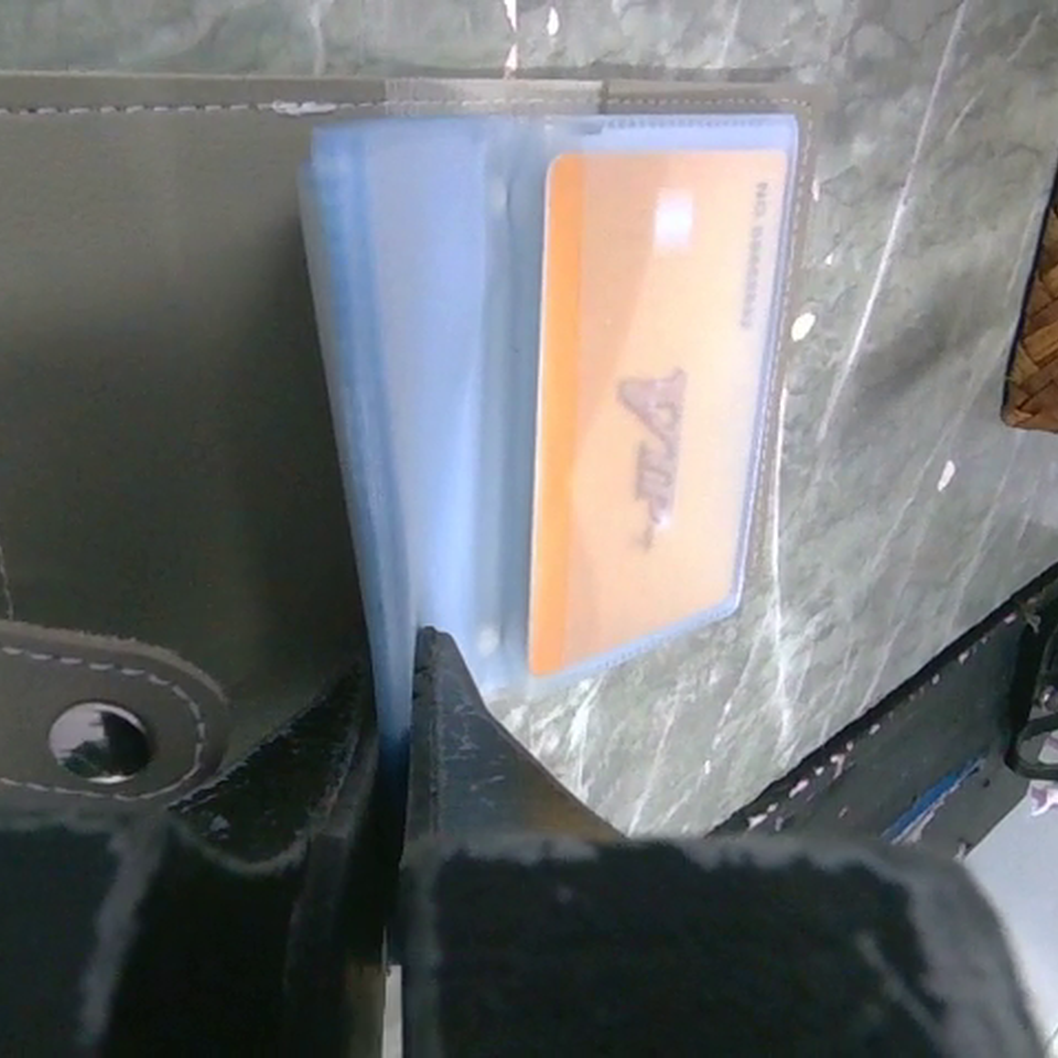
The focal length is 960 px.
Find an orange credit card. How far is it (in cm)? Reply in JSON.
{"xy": [664, 219], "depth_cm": 15.0}
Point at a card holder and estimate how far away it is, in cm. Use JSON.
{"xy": [133, 583], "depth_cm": 12.1}
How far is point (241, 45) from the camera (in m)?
0.11
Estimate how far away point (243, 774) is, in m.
0.09
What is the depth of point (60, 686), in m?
0.09
